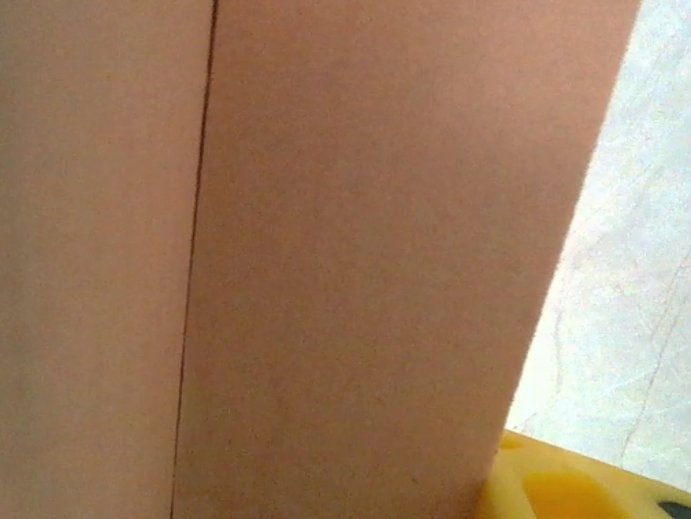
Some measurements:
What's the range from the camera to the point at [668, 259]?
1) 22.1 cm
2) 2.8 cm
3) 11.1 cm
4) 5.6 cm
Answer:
1
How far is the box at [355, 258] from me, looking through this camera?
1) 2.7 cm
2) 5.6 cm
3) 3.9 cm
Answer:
2
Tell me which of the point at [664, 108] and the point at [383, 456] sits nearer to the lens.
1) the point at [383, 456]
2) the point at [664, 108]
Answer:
1
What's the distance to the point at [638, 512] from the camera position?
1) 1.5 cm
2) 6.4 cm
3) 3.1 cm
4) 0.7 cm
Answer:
2
